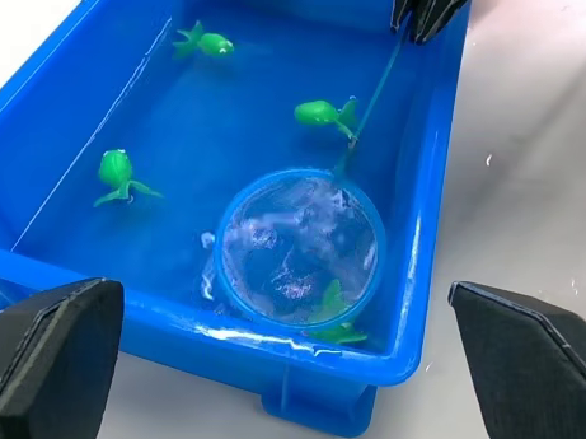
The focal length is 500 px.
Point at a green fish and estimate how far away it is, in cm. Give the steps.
Position in the image: (116, 167)
Edge pixels: (120, 150), (128, 199)
Apparent span = sqrt((128 - 120)^2 + (199 - 150)^2) = 50 px
Physical span: about 2.5 cm
Distance from the camera = focal length * physical span / apparent span = 500 * 2.5 / 50 = 25.0 cm
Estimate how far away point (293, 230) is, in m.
0.222
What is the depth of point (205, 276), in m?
0.238
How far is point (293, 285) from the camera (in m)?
0.215
